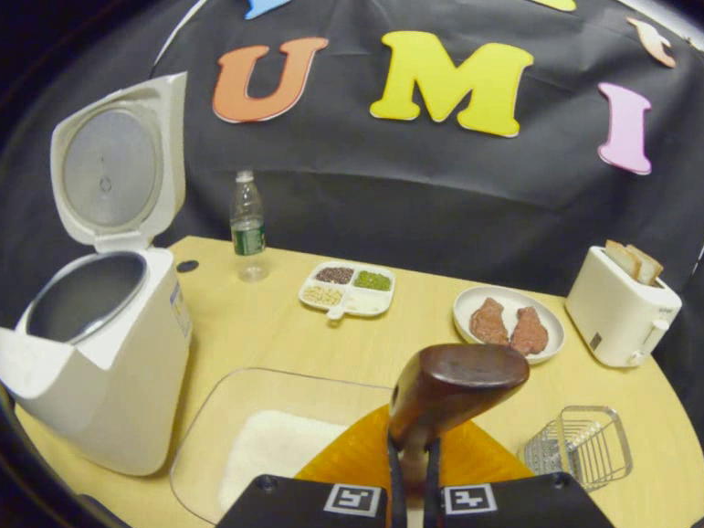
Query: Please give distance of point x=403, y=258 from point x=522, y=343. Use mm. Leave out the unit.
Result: 409
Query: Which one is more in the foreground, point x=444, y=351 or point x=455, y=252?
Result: point x=444, y=351
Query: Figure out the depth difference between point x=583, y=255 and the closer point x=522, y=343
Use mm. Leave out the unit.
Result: 227
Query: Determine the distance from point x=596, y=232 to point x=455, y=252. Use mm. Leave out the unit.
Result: 404
